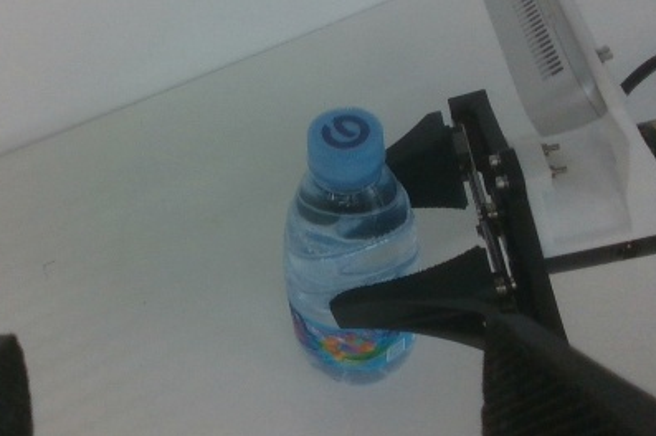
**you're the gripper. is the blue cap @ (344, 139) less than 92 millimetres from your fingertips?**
no

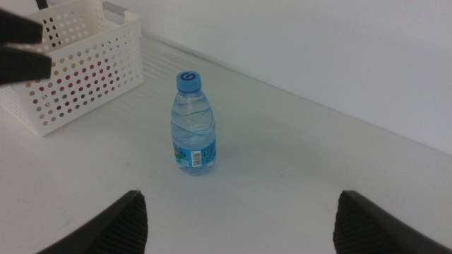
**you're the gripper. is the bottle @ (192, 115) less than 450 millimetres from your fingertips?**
yes

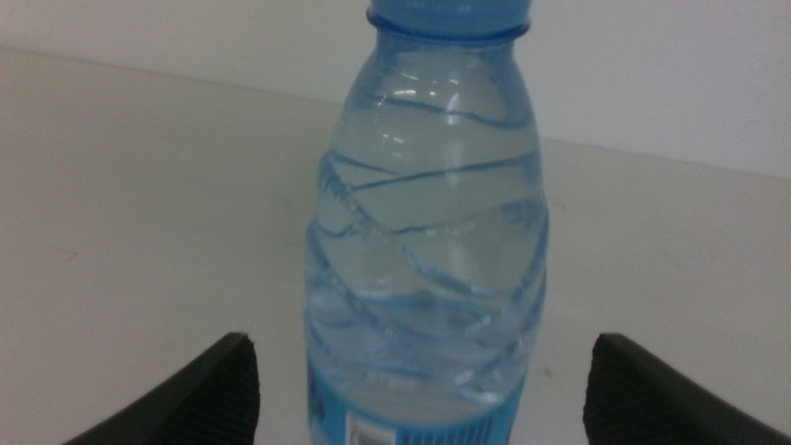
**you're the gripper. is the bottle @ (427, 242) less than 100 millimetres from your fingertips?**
no

